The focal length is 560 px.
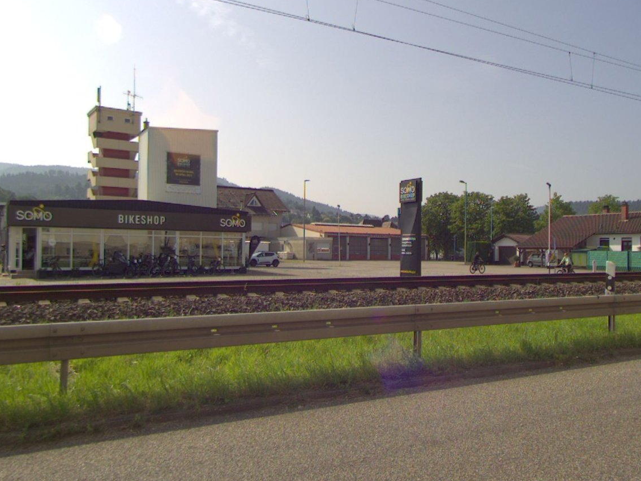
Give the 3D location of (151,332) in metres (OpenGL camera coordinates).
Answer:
(-1.59, -0.83, -5.22)

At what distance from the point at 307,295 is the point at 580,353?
5191 millimetres

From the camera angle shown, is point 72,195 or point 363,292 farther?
point 72,195

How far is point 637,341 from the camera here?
8.24 metres

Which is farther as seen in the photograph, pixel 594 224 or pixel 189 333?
pixel 594 224

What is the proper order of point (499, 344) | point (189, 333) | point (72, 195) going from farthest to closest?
point (72, 195), point (499, 344), point (189, 333)

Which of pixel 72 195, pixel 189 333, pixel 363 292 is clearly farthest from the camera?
pixel 72 195

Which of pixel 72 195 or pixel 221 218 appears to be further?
pixel 221 218

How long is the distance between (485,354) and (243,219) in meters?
31.3

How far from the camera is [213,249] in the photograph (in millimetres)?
37895

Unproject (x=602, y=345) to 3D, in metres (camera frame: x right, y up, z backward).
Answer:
(3.91, -1.40, -7.79)

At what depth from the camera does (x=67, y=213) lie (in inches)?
1247

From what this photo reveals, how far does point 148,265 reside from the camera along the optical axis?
3123 cm

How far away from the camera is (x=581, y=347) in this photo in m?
7.57

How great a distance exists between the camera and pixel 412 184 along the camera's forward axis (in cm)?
3315

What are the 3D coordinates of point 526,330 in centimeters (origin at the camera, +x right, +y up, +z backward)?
(314, -132, -854)

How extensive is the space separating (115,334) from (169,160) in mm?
58629

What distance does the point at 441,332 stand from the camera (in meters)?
8.30

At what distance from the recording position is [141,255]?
110 ft

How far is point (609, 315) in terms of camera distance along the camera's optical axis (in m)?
8.86

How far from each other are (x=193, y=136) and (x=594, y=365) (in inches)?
2343

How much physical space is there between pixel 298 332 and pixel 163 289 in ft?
17.6

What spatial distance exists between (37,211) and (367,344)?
28.6m
